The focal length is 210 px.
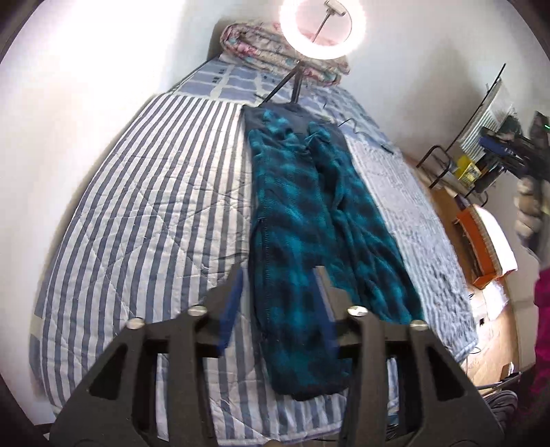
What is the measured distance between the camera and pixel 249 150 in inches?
17.17

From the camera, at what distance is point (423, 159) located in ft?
6.16

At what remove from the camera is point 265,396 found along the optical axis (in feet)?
0.60

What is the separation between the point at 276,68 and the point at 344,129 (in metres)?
0.58

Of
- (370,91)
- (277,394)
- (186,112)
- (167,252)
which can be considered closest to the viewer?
(277,394)

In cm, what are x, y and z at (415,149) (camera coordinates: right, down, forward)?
(157.4, -79.0, 193.5)

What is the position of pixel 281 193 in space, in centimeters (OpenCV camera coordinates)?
(0.7, -4.1, 33.7)

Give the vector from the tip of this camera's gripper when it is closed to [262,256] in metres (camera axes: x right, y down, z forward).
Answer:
(-0.019, 0.014, 0.140)

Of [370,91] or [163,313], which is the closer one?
[163,313]

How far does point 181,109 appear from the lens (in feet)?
1.49

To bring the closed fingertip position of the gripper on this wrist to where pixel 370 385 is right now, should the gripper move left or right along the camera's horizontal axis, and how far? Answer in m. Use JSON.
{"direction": "right", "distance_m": 0.026}

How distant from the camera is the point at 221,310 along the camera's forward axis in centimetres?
7.8

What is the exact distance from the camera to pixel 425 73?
4.010 feet

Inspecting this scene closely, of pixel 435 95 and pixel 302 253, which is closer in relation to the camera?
pixel 302 253

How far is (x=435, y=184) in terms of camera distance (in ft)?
5.58

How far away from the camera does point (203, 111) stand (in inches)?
18.81

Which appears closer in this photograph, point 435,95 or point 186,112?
point 186,112

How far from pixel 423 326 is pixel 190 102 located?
62.8 cm

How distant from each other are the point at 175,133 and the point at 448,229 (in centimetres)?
196.8

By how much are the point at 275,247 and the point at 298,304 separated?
8.1 centimetres

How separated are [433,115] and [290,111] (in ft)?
6.68

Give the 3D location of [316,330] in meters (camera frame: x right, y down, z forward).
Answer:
(0.049, 0.140, 0.236)

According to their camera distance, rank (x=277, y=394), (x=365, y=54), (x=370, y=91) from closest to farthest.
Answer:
(x=277, y=394), (x=365, y=54), (x=370, y=91)

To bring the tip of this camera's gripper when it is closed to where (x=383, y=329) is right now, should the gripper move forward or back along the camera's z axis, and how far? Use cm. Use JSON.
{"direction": "back", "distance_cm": 6.7}

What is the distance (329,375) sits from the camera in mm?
197

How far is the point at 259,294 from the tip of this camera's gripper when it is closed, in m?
0.13

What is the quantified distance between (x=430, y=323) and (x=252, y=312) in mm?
387
